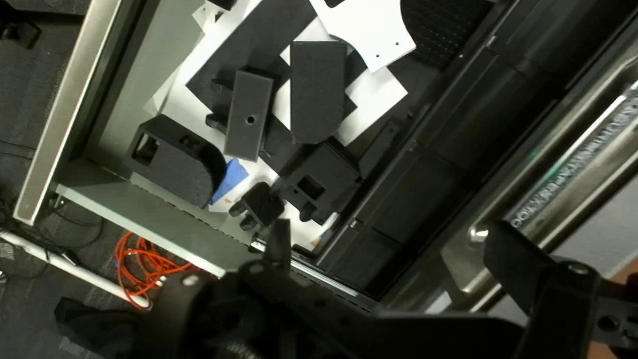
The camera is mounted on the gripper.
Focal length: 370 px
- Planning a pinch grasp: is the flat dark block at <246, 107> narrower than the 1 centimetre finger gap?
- no
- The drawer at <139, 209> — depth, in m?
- 0.351 metres
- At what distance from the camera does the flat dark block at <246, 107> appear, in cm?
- 30.8 centimetres
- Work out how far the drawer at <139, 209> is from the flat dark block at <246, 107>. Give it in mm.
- 149 millimetres
